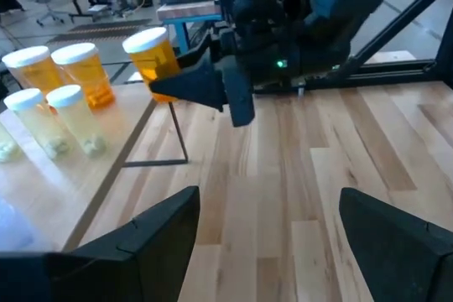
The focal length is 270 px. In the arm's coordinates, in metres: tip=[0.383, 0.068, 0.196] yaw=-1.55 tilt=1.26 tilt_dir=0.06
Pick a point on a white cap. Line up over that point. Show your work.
White cap: pixel (28, 55)
Where the gripper would land: below the picture
Offset right in the picture ≈ -0.253 m
Offset up in the picture ≈ 0.218 m
Picture right, in the arm's axes = (cos(yaw), sin(yaw)) = (cos(-1.55), sin(-1.55)) = (0.021, -1.000)
Picture up, in the arm's axes = (-sin(yaw), cos(yaw)) = (1.000, 0.021)
Move = offset right × picture right + offset up × picture up = -0.253 × (0.021, -1.000) + 0.218 × (1.000, 0.021) = (0.213, 0.258) m
Target = tip + move = (0.383, 0.068) + (0.213, 0.258) = (0.596, 0.326) m
Distance to move = √(0.213² + 0.258²) = 0.335 m
Lined up before the move (within 0.02 m)? 0.335 ≥ 0.02, so no
